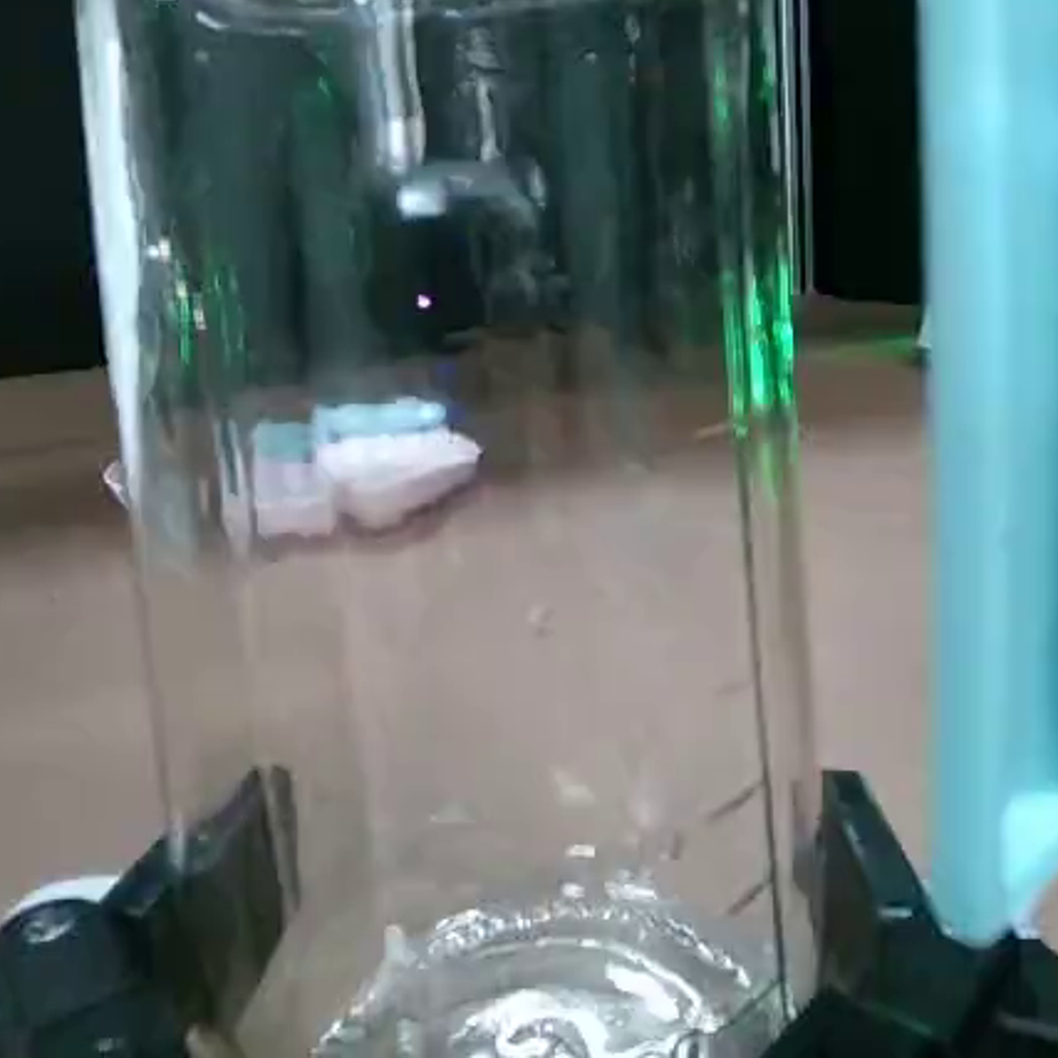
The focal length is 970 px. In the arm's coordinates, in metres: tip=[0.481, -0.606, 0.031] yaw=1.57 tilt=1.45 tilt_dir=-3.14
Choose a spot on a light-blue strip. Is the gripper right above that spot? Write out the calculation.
Light-blue strip: pixel (1019, 362)
Spot straight below the gripper: (568, 961)
Gap right in the picture ≈ 0.054 m
Gap up in the picture ≈ -0.050 m (measured parallel to the ground, though from here the point appears above the landing spot)
Picture right, in the arm's axes = (cos(yaw), sin(yaw)) = (cos(1.57), sin(1.57)) = (0.001, 1.000)
Picture up, in the arm's axes = (-sin(yaw), cos(yaw)) = (-1.000, 0.001)
Move = gap right × picture right + gap up × picture up = 0.054 × (0.001, 1.000) + (-0.050) × (-1.000, 0.001) = (0.050, 0.054) m
Target = tip + move = (0.481, -0.606) + (0.050, 0.054) = (0.531, -0.552) m
Distance to move = √(0.050² + 0.054²) = 0.074 m
Lined up (within 0.02 m)? 0.074 ≥ 0.02, so no
